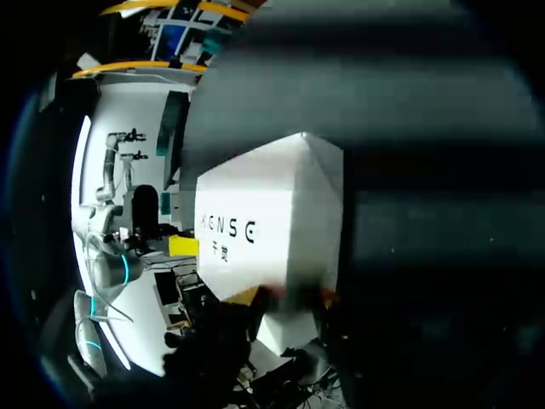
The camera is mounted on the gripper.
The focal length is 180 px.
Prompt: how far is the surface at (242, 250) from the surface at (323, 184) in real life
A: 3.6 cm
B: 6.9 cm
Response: B

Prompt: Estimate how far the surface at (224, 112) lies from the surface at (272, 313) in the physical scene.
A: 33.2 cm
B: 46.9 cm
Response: A

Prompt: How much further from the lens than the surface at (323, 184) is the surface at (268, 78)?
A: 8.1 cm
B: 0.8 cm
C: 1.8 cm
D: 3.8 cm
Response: A

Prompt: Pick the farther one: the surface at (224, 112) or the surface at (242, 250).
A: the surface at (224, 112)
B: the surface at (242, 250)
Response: A

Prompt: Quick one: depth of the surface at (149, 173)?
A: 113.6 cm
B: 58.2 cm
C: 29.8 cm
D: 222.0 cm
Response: D

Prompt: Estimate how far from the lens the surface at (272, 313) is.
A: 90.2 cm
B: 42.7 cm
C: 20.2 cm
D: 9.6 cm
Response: D

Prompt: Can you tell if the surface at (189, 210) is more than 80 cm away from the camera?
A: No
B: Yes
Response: A

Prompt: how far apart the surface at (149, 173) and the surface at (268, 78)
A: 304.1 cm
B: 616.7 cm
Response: A

